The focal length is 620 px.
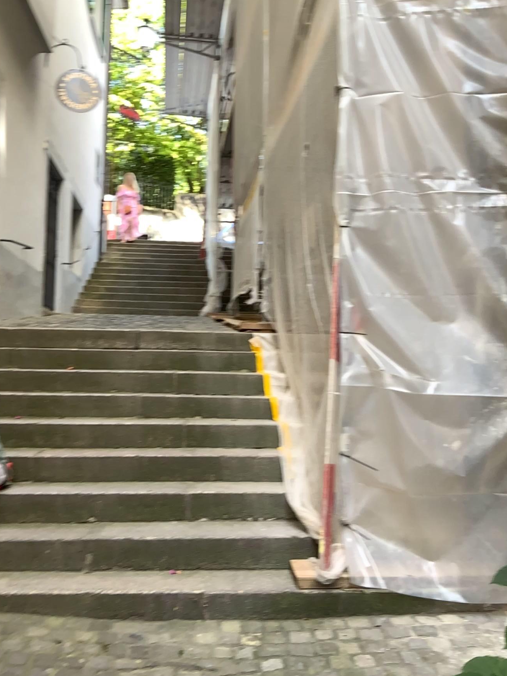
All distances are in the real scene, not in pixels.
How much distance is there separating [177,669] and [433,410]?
1558mm

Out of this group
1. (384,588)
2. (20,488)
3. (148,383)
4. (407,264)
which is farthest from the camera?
(148,383)

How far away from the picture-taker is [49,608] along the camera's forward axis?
2.74 metres

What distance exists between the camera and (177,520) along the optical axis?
3.28 m

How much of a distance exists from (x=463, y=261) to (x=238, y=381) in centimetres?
230

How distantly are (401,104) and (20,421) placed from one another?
116 inches

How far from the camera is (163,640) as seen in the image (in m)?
2.55

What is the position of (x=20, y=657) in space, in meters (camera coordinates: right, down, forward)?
(-0.89, 1.22, 2.38)

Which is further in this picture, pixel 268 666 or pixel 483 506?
pixel 483 506

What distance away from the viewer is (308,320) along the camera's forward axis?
12.5 feet

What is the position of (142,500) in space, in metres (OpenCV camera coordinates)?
(-0.61, 0.90, 3.46)

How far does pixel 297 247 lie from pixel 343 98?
1.11m

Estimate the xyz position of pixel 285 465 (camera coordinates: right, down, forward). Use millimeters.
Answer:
(195, 775, 3772)

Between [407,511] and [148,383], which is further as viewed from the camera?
[148,383]

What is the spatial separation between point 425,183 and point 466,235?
0.33 meters

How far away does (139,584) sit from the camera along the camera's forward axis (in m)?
2.88

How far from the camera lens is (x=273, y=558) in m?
3.05

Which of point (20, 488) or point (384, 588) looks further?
point (20, 488)

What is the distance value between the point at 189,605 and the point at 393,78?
8.87ft

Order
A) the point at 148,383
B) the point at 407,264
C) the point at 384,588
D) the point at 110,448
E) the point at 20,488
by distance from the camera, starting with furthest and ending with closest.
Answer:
the point at 148,383 > the point at 110,448 > the point at 20,488 > the point at 407,264 > the point at 384,588

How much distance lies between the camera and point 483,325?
2952mm

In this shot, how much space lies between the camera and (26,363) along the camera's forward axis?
4.77 meters

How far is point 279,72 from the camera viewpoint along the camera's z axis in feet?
15.6
